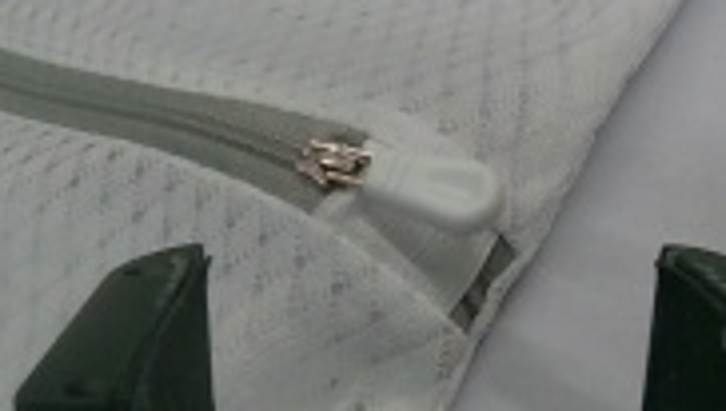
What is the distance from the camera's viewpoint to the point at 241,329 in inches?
5.28

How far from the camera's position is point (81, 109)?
0.615 ft

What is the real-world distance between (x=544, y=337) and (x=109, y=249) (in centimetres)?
8.2

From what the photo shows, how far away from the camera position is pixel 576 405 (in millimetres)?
125

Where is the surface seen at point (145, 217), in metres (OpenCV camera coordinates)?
(-0.040, 0.002, 0.163)

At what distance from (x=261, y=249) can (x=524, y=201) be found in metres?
0.045

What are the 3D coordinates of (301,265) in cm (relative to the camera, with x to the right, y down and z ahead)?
(-1.0, 1.0, 13.6)

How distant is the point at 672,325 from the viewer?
0.303ft

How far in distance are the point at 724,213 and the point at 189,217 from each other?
0.300 feet

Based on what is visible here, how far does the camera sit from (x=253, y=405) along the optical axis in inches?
4.95

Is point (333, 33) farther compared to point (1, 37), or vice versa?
point (1, 37)

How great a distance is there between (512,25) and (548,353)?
0.075 meters

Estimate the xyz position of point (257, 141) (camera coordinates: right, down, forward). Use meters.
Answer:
(-0.019, -0.011, 0.161)

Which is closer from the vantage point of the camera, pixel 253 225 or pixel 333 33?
pixel 253 225

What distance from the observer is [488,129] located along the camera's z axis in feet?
0.524

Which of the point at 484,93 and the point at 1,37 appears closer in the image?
the point at 484,93

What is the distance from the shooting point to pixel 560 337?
133 mm

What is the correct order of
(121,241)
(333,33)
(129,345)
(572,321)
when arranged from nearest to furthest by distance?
(129,345)
(572,321)
(121,241)
(333,33)

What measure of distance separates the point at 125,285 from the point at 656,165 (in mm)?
96

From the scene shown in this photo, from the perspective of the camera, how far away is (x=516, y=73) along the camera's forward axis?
0.550 ft

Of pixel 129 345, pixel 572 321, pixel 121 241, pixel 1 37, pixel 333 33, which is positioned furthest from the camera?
pixel 1 37

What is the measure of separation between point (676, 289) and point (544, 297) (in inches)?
1.87

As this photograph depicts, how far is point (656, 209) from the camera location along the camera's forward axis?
0.471 ft
